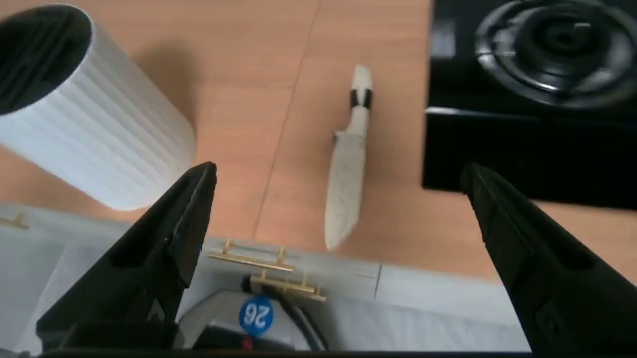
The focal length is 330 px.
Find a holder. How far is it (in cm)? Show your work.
Position in the image: (90, 118)
Edge pixels: (29, 159), (130, 59)
Apparent size = sqrt((130 - 29)^2 + (159 - 59)^2) = 142 px
Real size: about 13.6 cm
Distance = focal length * real size / apparent size = 330 * 13.6 / 142 = 31.6 cm
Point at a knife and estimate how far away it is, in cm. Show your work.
Position in the image: (346, 158)
Edge pixels: (333, 156), (365, 160)
Apparent size = sqrt((365 - 333)^2 + (160 - 156)^2) = 32 px
Real size: about 4.3 cm
Distance = focal length * real size / apparent size = 330 * 4.3 / 32 = 44.3 cm
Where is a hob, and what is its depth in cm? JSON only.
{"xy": [538, 99], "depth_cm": 43.3}
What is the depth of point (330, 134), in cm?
45.3
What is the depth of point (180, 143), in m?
0.43
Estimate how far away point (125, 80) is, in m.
0.33
